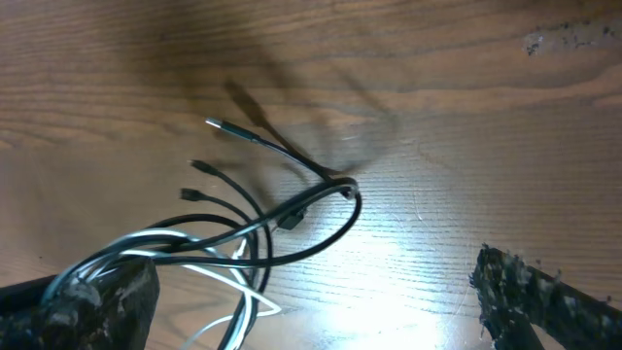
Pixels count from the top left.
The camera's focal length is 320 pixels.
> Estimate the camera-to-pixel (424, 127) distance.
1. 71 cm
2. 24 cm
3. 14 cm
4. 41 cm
2. 24 cm
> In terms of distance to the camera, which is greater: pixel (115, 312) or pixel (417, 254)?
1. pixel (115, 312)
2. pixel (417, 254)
2. pixel (417, 254)
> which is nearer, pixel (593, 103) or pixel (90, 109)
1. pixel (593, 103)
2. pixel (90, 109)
1. pixel (593, 103)
